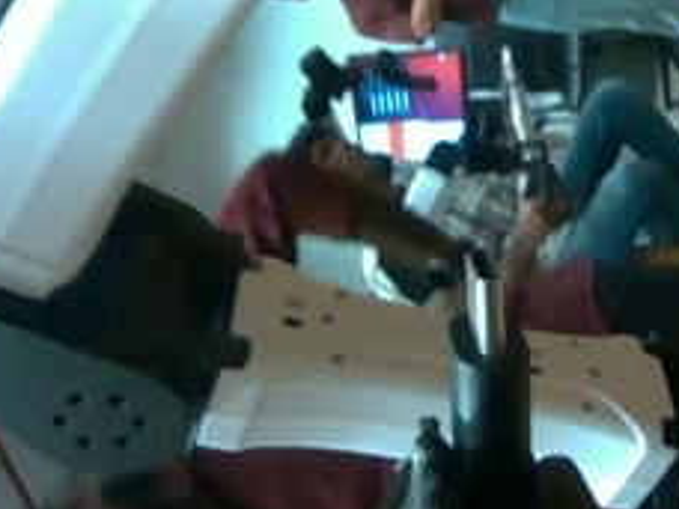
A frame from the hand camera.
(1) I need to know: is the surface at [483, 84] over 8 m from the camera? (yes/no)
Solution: no
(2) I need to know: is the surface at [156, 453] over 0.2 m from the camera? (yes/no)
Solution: yes
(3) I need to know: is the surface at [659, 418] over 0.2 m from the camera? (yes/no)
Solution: yes
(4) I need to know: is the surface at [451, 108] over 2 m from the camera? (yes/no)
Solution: yes
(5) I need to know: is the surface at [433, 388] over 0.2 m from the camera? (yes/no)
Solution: yes
